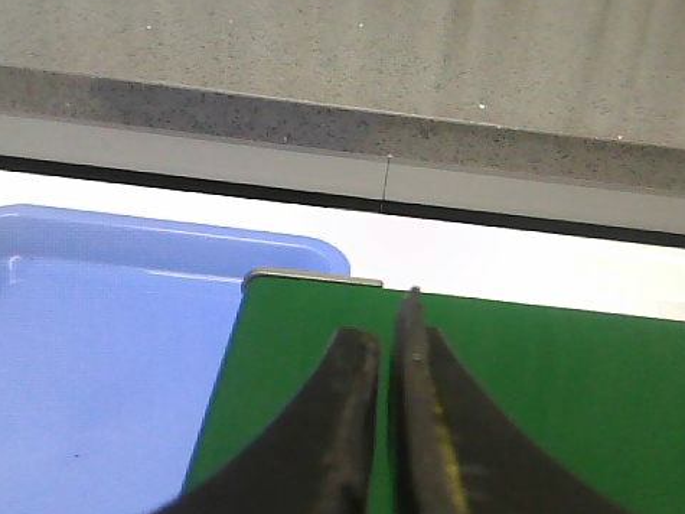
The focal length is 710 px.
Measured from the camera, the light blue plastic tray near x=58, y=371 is 43.6 centimetres away.
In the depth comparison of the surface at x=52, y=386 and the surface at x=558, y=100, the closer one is the surface at x=52, y=386.
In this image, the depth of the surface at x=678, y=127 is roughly 56.2 centimetres.
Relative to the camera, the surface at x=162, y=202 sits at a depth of 58.6 centimetres.
